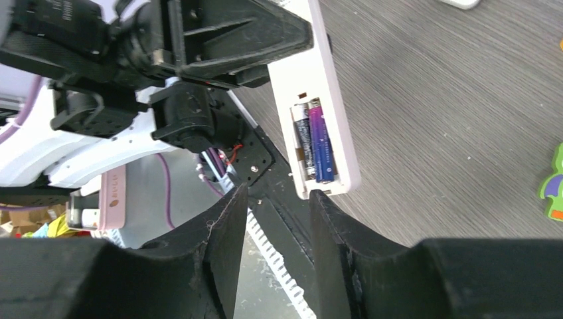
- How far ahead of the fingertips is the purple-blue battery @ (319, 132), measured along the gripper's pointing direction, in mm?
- 32 mm
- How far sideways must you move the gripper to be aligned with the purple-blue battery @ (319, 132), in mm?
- 23 mm right
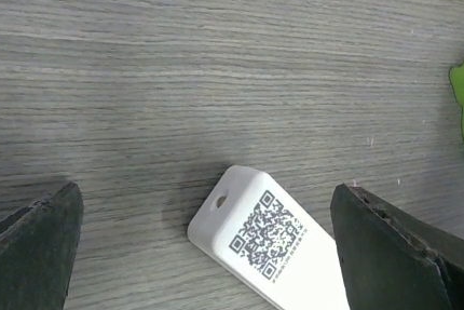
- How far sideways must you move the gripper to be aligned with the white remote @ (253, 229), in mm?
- 14 mm right
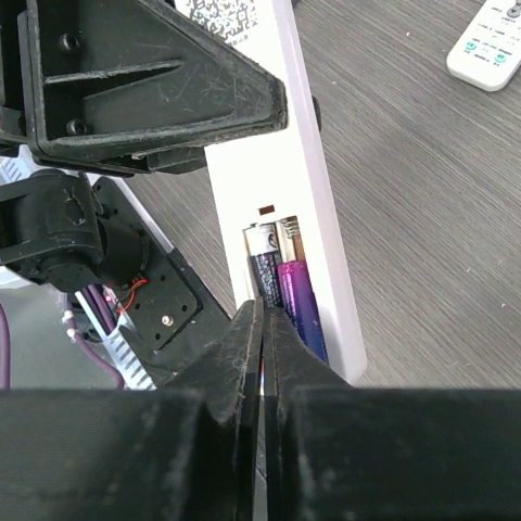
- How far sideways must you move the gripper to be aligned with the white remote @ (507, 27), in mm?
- 177 mm right
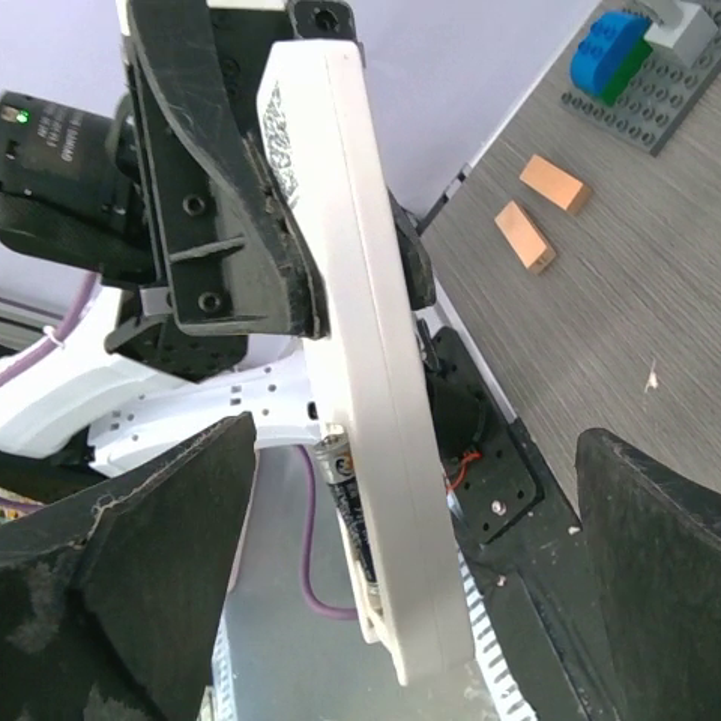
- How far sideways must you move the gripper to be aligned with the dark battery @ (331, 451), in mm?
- 19 mm left
